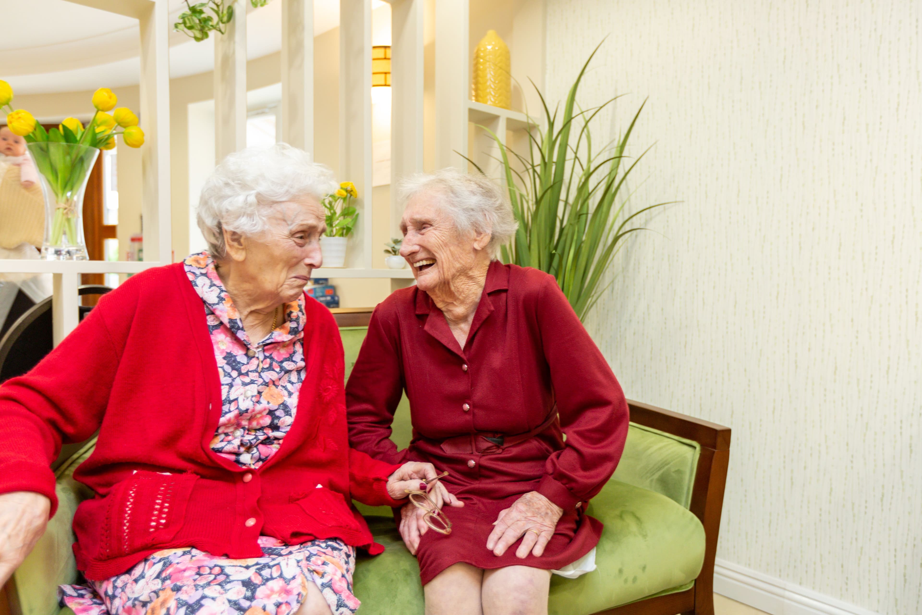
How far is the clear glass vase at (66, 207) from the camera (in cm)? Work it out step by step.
Endpoints: (63, 143), (63, 260)
True span ≈ 29.6 cm
Span in pixels = 260 - 143 = 117 px
Focal length ≈ 650 px
Distance from the camera = focal length × true span / span in pixels = 650 × 29.6 / 117 = 164.4 cm
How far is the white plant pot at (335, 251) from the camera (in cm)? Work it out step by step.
Endpoints: (333, 236), (333, 267)
True span ≈ 10.6 cm
Span in pixels = 267 - 236 = 31 px
Distance from the camera = focal length × true span / span in pixels = 650 × 10.6 / 31 = 222.3 cm
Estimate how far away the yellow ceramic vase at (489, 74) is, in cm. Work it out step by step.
Endpoints: (492, 29), (492, 105)
True span ≈ 31.6 cm
Span in pixels = 105 - 29 = 76 px
Distance from the camera = focal length × true span / span in pixels = 650 × 31.6 / 76 = 270.3 cm
